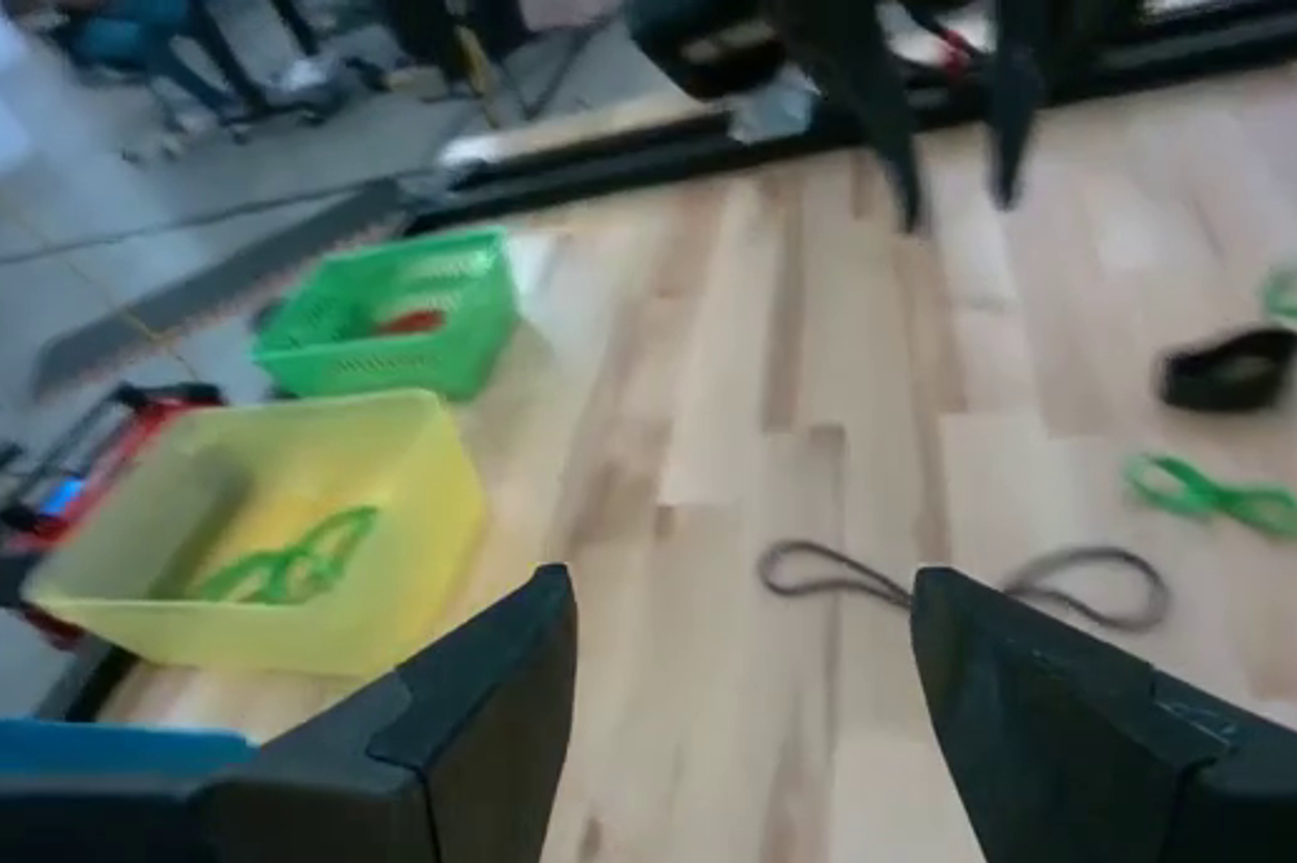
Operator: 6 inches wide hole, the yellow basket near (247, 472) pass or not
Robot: No.
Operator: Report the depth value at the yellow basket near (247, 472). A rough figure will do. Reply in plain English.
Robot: Relative to the camera, the yellow basket near (247, 472) sits at a depth of 0.47 meters.
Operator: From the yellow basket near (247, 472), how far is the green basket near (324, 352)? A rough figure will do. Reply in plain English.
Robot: The distance separating the yellow basket near (247, 472) and the green basket near (324, 352) is roughly 0.08 meters.
